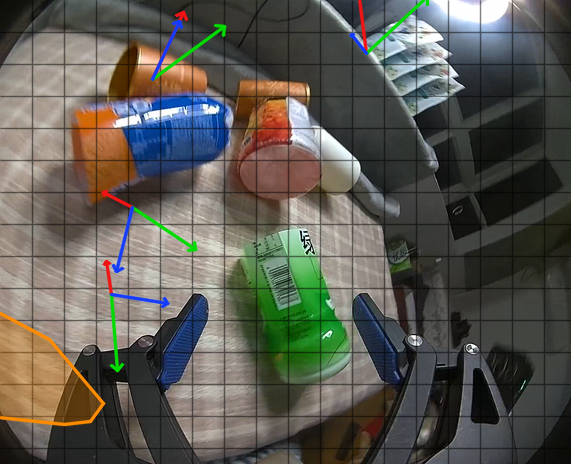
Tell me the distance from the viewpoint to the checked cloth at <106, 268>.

4.3 inches

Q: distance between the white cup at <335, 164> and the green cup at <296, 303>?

8.1 inches

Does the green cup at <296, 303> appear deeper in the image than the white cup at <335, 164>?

no

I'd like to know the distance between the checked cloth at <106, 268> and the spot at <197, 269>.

2.8 inches

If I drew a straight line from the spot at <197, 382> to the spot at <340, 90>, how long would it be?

16.2 inches

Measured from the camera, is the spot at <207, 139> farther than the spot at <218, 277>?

no

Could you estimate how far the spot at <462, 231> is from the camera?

59.0 inches

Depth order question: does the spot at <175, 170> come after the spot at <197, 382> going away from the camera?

yes

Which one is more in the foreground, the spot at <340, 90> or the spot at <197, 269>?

the spot at <197, 269>

